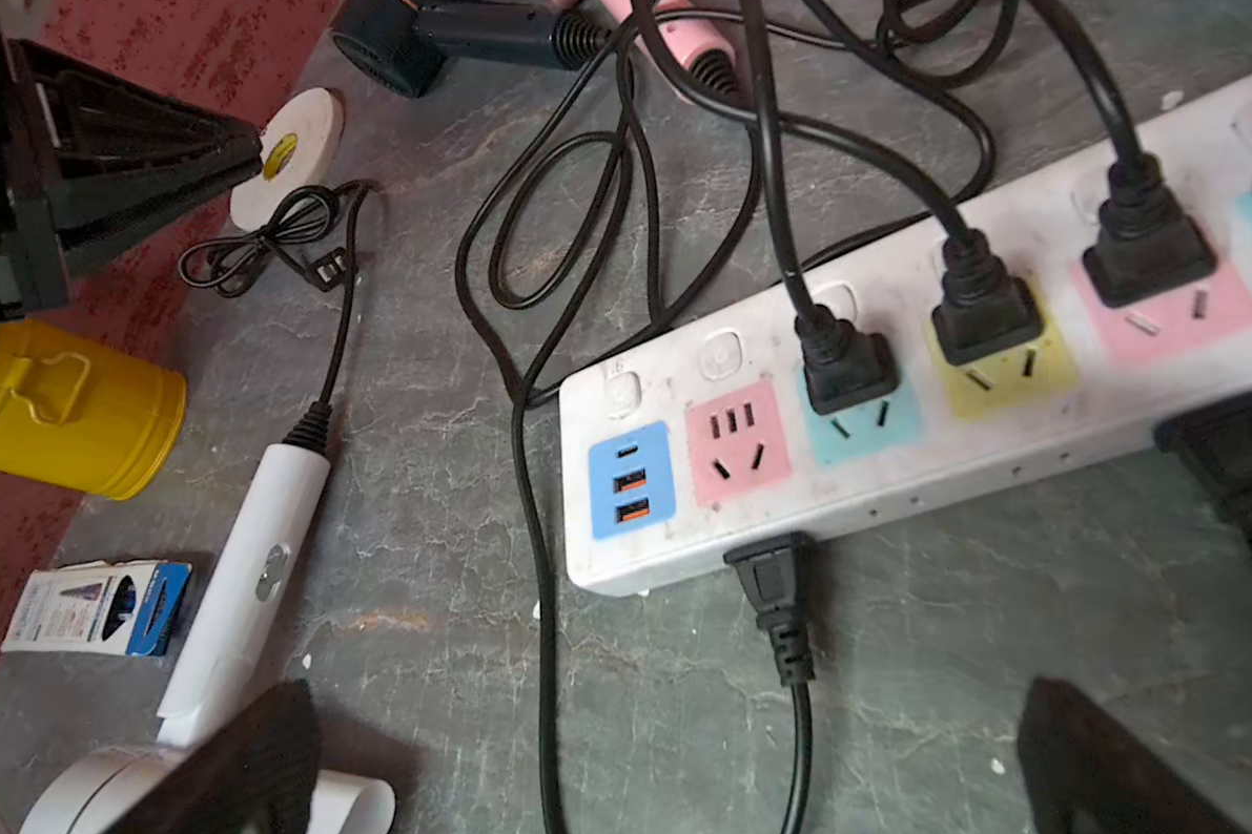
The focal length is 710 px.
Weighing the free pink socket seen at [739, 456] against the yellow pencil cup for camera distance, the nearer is the free pink socket.
